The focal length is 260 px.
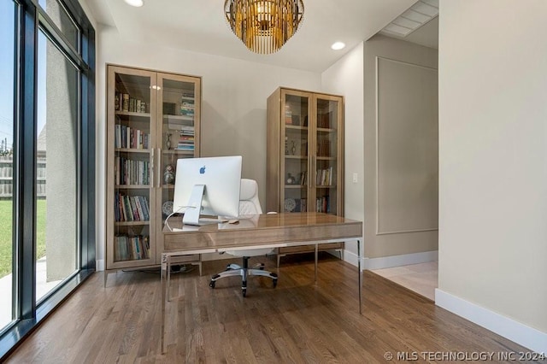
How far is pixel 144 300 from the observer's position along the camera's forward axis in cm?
222

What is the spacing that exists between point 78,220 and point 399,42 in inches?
166

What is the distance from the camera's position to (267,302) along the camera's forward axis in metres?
2.19

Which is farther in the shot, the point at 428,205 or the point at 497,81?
the point at 428,205

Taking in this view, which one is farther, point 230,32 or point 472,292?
point 230,32

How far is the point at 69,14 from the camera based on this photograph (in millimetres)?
2465

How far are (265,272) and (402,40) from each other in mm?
3215

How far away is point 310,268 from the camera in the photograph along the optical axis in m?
3.06

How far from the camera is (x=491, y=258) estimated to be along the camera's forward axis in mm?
1798

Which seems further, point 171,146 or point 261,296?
point 171,146

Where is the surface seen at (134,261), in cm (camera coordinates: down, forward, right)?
(80, 265, -141)

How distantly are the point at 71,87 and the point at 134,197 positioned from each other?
1.23 m

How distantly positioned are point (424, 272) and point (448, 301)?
0.96 meters

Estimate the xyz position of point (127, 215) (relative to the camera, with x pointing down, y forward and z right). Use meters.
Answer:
(0.35, 2.71, -1.51)

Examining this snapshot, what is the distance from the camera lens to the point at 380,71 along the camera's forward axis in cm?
313

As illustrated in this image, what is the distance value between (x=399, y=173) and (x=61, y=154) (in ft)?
11.8

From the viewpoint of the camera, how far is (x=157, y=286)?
8.18 ft

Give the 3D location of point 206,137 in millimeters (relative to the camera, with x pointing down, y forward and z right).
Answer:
(-576, 3359, -862)

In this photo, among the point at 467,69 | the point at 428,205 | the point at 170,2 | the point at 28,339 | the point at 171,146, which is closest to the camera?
the point at 28,339

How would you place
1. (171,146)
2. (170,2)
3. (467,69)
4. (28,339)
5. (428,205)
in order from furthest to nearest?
(428,205) > (171,146) > (170,2) > (467,69) > (28,339)

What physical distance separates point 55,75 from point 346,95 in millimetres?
3067

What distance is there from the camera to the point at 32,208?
178 cm

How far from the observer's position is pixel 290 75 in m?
3.75
